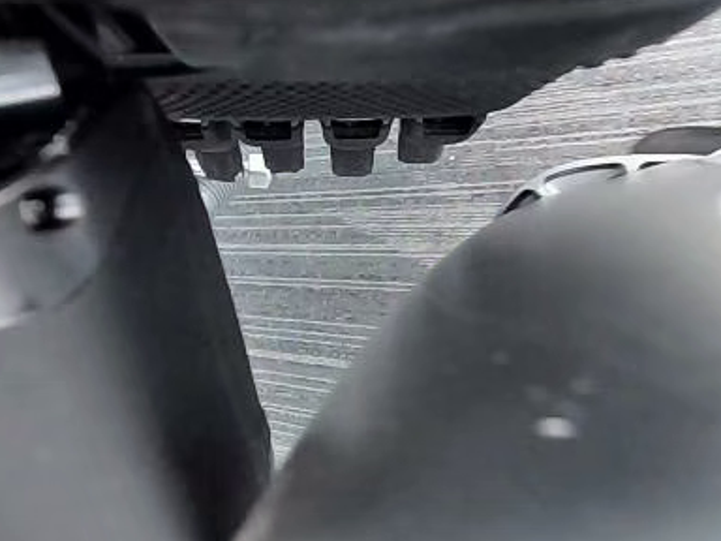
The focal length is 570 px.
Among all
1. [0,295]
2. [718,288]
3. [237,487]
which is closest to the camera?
[0,295]

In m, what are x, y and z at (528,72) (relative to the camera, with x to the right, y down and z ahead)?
(0.019, -0.023, 0.069)

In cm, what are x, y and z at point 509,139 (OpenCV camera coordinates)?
(14.9, -13.2, 59.2)

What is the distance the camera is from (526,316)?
95 millimetres

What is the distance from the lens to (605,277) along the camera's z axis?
0.097m

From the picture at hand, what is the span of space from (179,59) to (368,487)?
6.5 cm

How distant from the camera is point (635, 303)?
8.9cm

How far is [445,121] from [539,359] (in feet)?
0.167

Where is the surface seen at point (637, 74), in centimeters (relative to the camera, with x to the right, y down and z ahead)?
(24.7, -17.6, 53.5)

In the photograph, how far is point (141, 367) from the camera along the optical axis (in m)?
0.054

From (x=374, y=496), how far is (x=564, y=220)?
0.076 m

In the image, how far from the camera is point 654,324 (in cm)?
8.4

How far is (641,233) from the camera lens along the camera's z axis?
10.6 cm

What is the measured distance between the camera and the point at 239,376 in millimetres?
71

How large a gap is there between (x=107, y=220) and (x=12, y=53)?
18mm

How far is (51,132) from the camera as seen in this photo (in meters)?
0.053

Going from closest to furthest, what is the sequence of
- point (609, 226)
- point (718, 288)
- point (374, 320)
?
point (718, 288) < point (609, 226) < point (374, 320)

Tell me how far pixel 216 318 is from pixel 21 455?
25 mm

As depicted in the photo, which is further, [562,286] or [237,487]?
[562,286]

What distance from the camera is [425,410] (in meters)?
0.083

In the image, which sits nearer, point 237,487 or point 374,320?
point 237,487

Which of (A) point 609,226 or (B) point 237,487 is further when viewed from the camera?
(A) point 609,226
